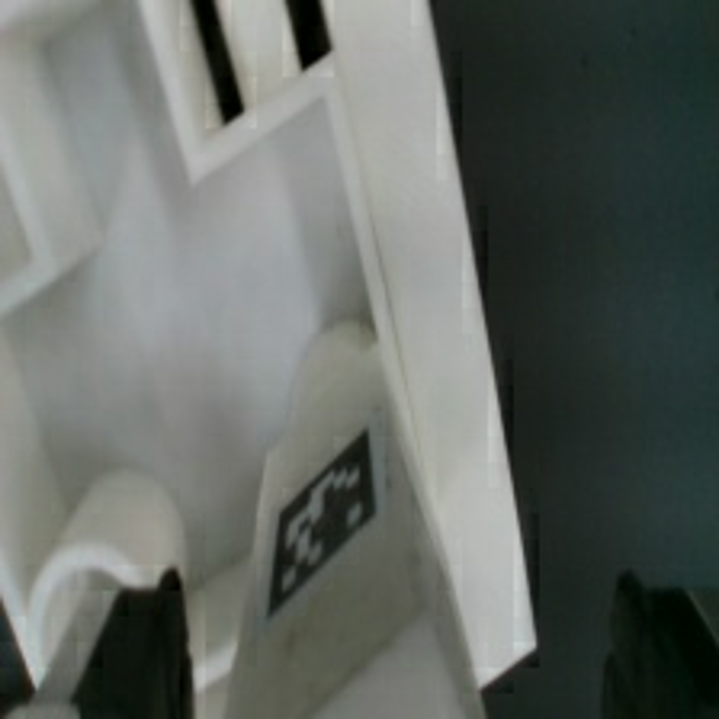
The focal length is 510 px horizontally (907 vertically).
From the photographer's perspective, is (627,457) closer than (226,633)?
No

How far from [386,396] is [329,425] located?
1.6 cm

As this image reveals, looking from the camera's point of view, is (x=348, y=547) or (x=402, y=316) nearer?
(x=348, y=547)

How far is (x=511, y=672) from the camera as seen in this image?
169 millimetres

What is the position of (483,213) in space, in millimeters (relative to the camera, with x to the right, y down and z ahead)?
(33, -22, 143)

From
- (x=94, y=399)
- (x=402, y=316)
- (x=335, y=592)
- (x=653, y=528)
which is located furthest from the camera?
(x=653, y=528)

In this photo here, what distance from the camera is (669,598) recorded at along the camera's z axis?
2.99 inches

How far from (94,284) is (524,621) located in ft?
0.409

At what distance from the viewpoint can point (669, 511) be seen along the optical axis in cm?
16.4

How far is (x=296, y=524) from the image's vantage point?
3.68 inches

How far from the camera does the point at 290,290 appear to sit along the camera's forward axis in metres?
0.140

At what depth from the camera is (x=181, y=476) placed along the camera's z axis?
0.147m

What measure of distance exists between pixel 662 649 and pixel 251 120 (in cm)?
9.2

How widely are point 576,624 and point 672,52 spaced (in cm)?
10.2

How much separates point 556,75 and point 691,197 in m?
0.047

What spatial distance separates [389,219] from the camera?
11.3 cm

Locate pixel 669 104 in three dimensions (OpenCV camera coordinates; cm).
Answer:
(8.5, -3.9, 14.3)

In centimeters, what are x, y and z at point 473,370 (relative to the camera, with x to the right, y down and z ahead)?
(2.6, 0.2, 12.0)

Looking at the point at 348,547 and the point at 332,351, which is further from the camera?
the point at 332,351

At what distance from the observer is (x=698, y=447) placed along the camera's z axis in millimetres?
161

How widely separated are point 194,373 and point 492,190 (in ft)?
0.290

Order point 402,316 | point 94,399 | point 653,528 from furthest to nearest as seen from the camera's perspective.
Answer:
point 653,528
point 94,399
point 402,316

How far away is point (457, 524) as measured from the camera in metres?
0.127
